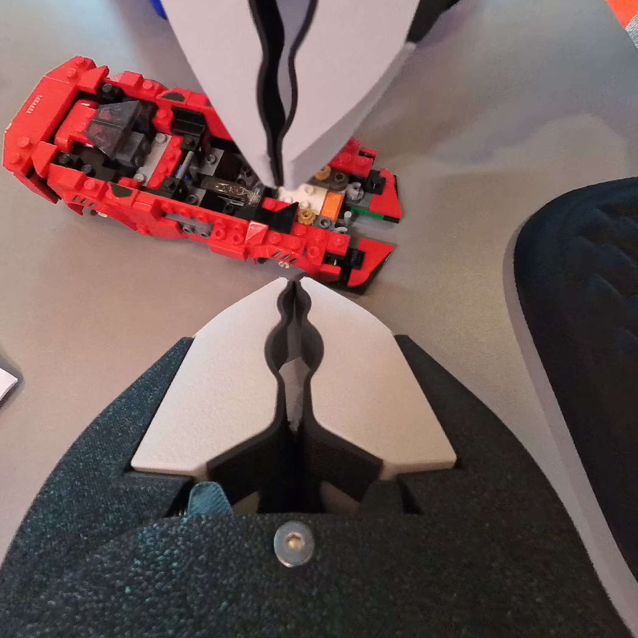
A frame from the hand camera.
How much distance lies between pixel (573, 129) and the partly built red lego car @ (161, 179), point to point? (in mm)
213 mm.
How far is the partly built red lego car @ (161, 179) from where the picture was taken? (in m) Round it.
0.15 m.
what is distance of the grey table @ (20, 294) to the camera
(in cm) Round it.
15 cm.
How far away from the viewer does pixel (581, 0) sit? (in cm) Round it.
22 cm.
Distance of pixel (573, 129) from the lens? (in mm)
188 mm.
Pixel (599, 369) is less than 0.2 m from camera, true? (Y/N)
Y.
